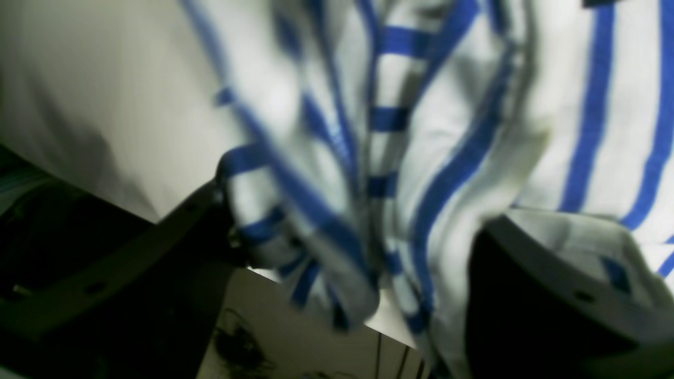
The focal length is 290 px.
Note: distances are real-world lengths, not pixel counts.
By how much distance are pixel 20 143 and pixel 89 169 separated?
21.3 centimetres

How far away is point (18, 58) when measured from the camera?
0.344 metres

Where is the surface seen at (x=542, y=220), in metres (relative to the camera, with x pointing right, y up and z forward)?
(0.083, -0.012, 0.117)

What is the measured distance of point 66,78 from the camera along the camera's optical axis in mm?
306

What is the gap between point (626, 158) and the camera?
10.0 centimetres

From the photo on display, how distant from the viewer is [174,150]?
0.863 ft

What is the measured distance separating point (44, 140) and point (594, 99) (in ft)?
1.913

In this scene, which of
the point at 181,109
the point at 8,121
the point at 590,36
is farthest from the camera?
the point at 8,121

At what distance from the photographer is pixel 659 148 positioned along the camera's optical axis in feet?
0.312

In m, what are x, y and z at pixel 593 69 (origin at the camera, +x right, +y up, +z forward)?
(0.085, 0.040, 0.095)

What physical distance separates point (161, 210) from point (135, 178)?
0.045 m

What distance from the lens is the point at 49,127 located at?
373 mm

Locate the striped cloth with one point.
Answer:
(368, 174)

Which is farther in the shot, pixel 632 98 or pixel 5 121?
pixel 5 121

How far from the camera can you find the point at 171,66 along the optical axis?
8.81 inches

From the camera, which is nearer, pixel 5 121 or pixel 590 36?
pixel 590 36

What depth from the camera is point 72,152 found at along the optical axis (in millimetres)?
367
